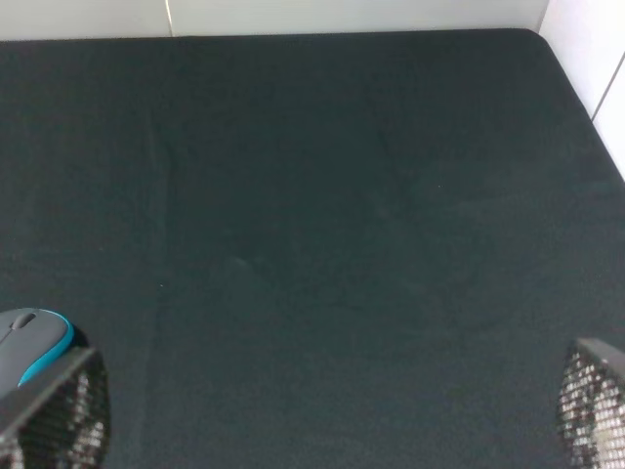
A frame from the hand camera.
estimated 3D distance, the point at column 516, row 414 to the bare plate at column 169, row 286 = Not found.
estimated 3D distance, the point at column 565, row 16 to the point at column 195, row 363 = 53.1 centimeters.
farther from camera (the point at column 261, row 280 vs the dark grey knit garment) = Not visible.
camera depth of the point at column 102, row 105 = 57.9 centimeters.
can see the mouse = Yes.
